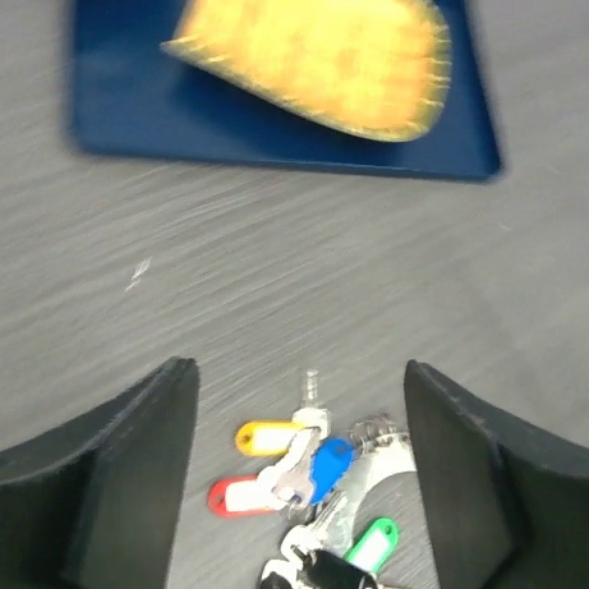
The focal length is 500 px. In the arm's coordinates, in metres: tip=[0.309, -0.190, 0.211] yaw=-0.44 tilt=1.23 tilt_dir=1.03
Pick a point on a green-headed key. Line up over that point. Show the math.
Green-headed key: pixel (377, 543)
Spot straight below the gripper: (225, 432)
Offset right in the picture ≈ 0.102 m
Offset up in the picture ≈ -0.069 m
Picture right, in the arm's axes = (cos(yaw), sin(yaw)) = (cos(-0.44), sin(-0.44)) = (0.905, -0.426)
Picture up, in the arm's axes = (-sin(yaw), cos(yaw)) = (0.426, 0.905)
Move = offset right * picture right + offset up * picture up = 0.102 * (0.905, -0.426) + (-0.069) * (0.426, 0.905) = (0.063, -0.106) m
Target = tip + move = (0.309, -0.190) + (0.063, -0.106) = (0.372, -0.296) m
Length of the move = sqrt(0.063^2 + (-0.106)^2) = 0.123 m
Lined up before the move (within 0.02 m)? 0.123 >= 0.02, so no
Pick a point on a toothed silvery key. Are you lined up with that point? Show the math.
Toothed silvery key: pixel (263, 437)
Spot straight below the gripper: (225, 432)
Offset right in the picture ≈ 0.024 m
Offset up in the picture ≈ -0.003 m
Picture right, in the arm's axes = (cos(yaw), sin(yaw)) = (cos(-0.44), sin(-0.44)) = (0.905, -0.426)
Picture up, in the arm's axes = (-sin(yaw), cos(yaw)) = (0.426, 0.905)
Move = offset right * picture right + offset up * picture up = 0.024 * (0.905, -0.426) + (-0.003) * (0.426, 0.905) = (0.020, -0.013) m
Target = tip + move = (0.309, -0.190) + (0.020, -0.013) = (0.329, -0.203) m
Length of the move = sqrt(0.020^2 + (-0.013)^2) = 0.024 m
Lined up (within 0.02 m)? 0.024 >= 0.02, so no
